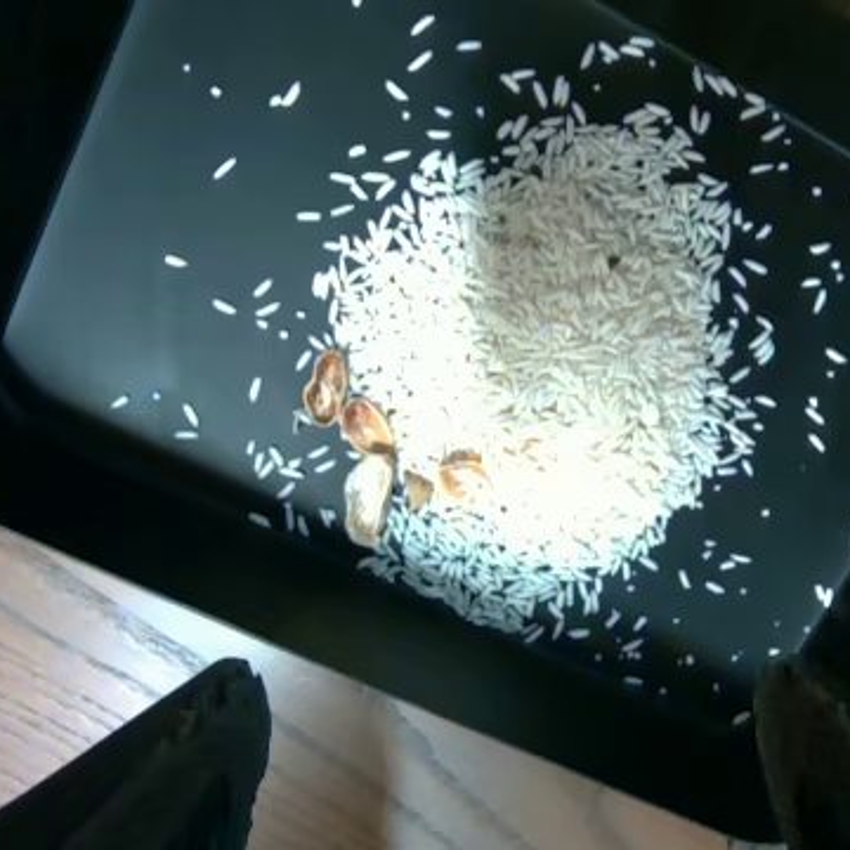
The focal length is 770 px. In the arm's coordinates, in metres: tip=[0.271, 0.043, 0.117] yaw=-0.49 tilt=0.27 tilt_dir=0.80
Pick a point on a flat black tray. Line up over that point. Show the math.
Flat black tray: at (55, 263)
Going straight down, the gripper lands at: (469, 462)
Gap right in the picture ≈ -0.109 m
Gap up in the picture ≈ 0.053 m
Picture right, in the arm's axes = (cos(yaw), sin(yaw)) = (cos(-0.49), sin(-0.49)) = (0.882, -0.471)
Picture up, in the arm's axes = (-sin(yaw), cos(yaw)) = (0.471, 0.882)
Move = gap right × picture right + gap up × picture up = -0.109 × (0.882, -0.471) + 0.053 × (0.471, 0.882) = (-0.071, 0.098) m
New position = tip + move = (0.271, 0.043) + (-0.071, 0.098) = (0.200, 0.141) m
Distance to move = √((-0.071)² + 0.098²) = 0.121 m
Lined up before moving (within 0.02 m)? 0.121 ≥ 0.02, so no
